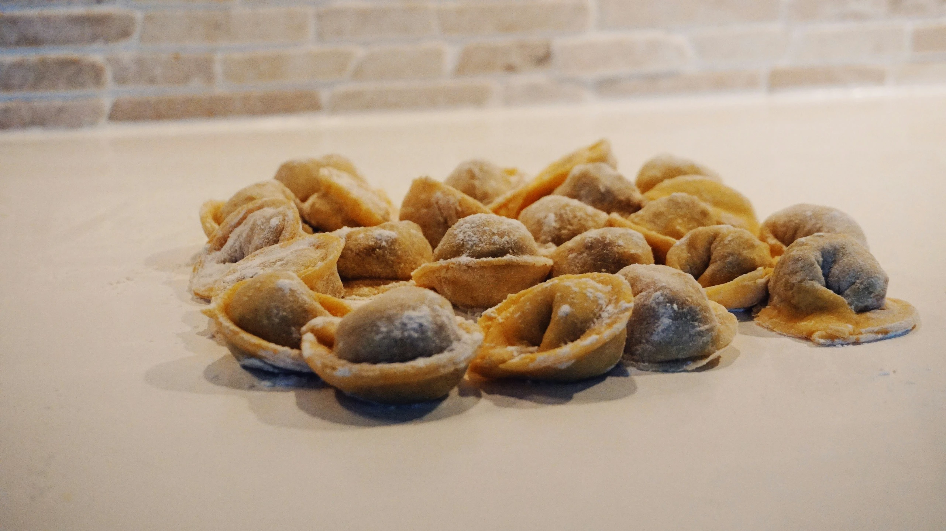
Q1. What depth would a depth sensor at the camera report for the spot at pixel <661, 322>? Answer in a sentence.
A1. Seen from the camera, the spot at pixel <661, 322> lies at a depth of 25.6 cm.

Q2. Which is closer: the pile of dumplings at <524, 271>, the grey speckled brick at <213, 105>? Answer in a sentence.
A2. In this photo, of the pile of dumplings at <524, 271> and the grey speckled brick at <213, 105>, the one closer to the camera is the pile of dumplings.

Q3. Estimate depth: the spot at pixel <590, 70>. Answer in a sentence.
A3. The estimated depth of the spot at pixel <590, 70> from the camera is 62.3 cm.

